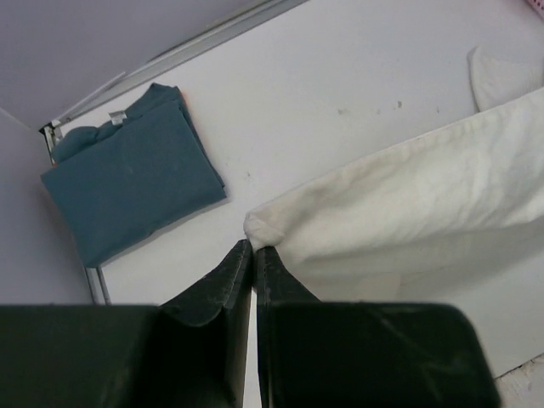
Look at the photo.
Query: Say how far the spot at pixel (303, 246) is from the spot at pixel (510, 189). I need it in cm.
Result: 14.2 cm
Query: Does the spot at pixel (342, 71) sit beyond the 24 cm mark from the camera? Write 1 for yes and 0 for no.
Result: 1
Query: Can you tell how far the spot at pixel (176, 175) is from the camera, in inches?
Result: 20.4 in
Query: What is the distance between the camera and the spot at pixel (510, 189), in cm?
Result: 20.5 cm
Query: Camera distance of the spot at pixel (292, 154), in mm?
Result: 556 mm
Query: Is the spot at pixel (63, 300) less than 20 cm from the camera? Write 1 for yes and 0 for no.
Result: 0
